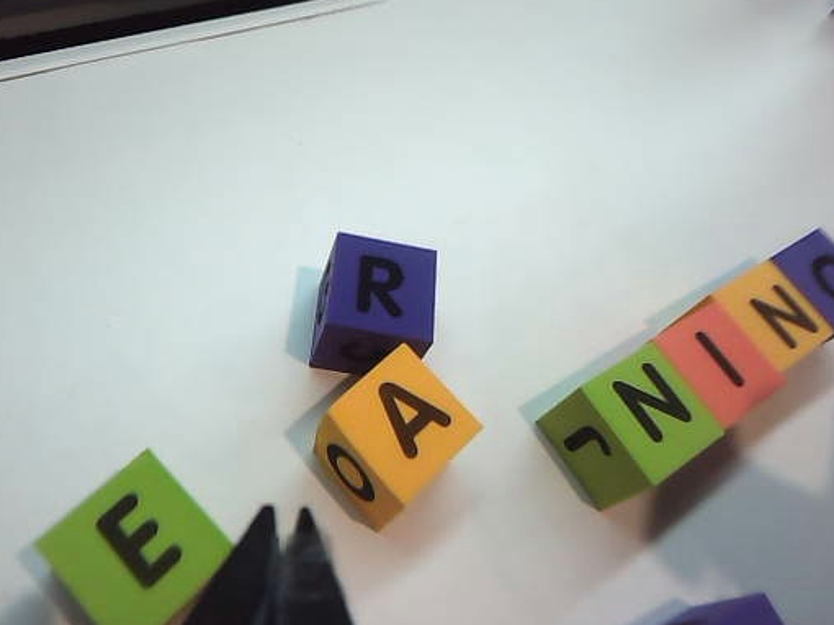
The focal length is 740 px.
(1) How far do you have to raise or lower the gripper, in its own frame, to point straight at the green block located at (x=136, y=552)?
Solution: down 5.7 inches
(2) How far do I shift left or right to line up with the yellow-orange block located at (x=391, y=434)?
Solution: right 0.9 inches
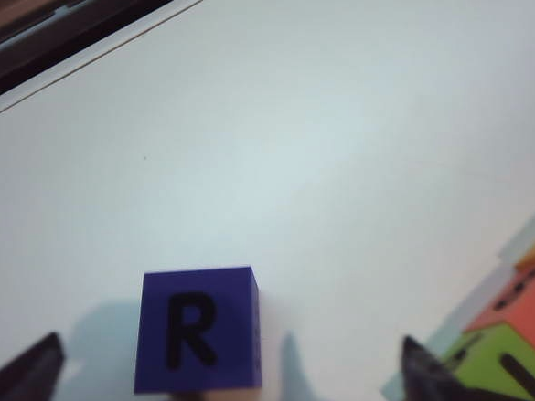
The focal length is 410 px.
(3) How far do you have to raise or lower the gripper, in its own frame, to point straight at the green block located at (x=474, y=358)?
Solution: down 2.4 inches
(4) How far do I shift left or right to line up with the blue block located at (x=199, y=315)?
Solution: left 0.8 inches
